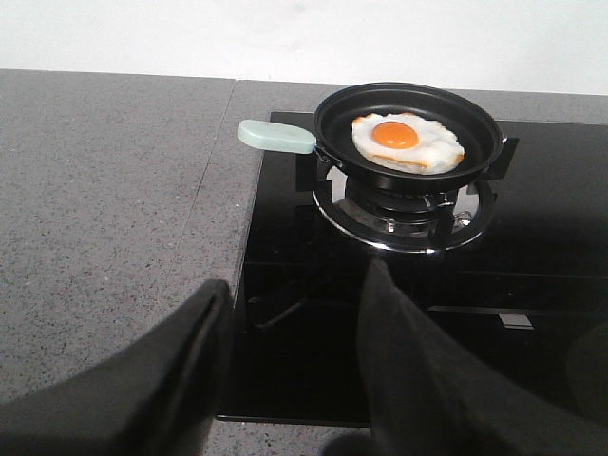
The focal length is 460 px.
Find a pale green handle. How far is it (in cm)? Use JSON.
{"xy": [260, 135], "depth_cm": 33.5}
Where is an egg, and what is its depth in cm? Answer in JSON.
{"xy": [408, 142], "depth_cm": 41.4}
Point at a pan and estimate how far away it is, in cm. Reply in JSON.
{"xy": [478, 133], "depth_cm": 42.5}
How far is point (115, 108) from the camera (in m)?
0.614
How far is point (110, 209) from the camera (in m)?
0.455
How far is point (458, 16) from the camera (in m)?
0.631
